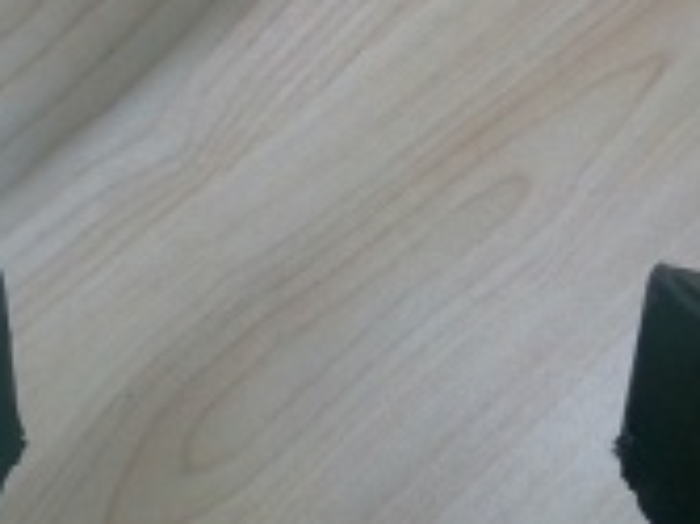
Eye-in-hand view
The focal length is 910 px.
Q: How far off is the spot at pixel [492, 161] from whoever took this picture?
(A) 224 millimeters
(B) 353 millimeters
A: A
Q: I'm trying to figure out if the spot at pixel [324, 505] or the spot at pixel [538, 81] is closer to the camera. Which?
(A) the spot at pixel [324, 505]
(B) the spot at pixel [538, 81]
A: A
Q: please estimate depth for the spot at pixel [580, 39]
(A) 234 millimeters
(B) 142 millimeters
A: A
